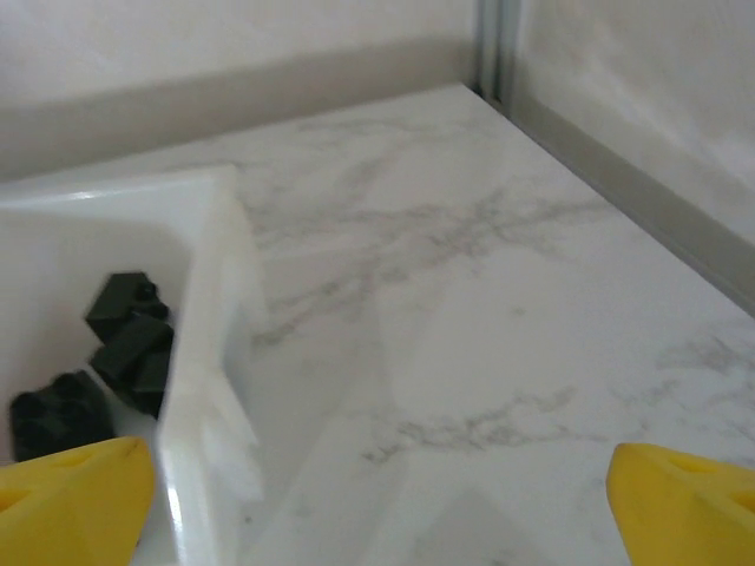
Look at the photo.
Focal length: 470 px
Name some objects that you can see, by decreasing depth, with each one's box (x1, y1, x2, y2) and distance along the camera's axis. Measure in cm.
1. white plastic bin: [0, 167, 267, 566]; 23.0 cm
2. black plastic block: [85, 272, 170, 342]; 22.5 cm
3. black plastic block: [90, 316, 173, 417]; 19.6 cm
4. black plastic block: [9, 371, 114, 462]; 19.4 cm

